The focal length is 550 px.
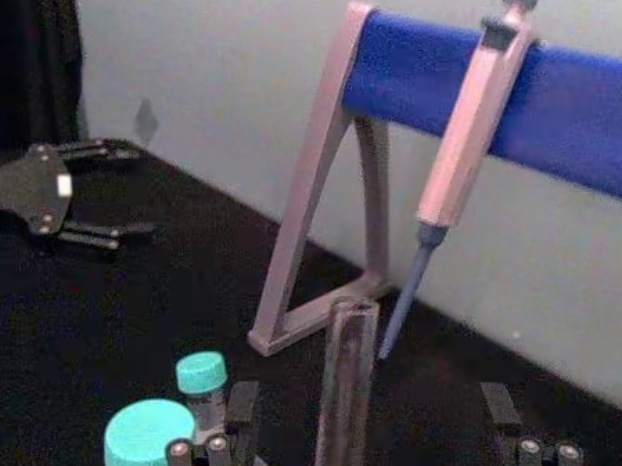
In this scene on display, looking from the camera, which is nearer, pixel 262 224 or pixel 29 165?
pixel 29 165

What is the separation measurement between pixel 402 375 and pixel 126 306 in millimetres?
254

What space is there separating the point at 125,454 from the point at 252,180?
519 mm

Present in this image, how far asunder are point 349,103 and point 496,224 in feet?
0.590

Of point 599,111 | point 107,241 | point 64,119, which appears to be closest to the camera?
point 599,111

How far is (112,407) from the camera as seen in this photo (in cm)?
39.5

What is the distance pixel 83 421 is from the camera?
383mm

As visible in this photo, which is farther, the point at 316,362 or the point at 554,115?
the point at 316,362

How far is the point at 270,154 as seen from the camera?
0.665 metres

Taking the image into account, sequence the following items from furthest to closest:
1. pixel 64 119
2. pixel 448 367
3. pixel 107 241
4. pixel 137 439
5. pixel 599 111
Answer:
pixel 64 119
pixel 448 367
pixel 107 241
pixel 599 111
pixel 137 439

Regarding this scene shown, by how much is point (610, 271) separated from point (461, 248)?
0.132 metres

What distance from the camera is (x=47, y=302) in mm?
501

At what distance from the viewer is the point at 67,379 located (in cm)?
41.7

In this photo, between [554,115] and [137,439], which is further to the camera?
[554,115]

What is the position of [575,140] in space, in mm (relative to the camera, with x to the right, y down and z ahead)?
(144, -51, 288)

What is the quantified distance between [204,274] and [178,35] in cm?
35.8

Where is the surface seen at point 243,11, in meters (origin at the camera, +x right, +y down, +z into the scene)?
(-0.078, -0.257, 0.633)

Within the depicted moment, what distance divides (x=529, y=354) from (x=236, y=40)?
478 millimetres

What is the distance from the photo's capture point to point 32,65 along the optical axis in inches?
35.77

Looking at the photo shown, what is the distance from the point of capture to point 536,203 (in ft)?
1.445

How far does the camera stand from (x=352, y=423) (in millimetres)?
210

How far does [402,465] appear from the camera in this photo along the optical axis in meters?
0.365

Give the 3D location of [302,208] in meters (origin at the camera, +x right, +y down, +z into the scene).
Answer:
(-0.006, -0.019, 0.418)
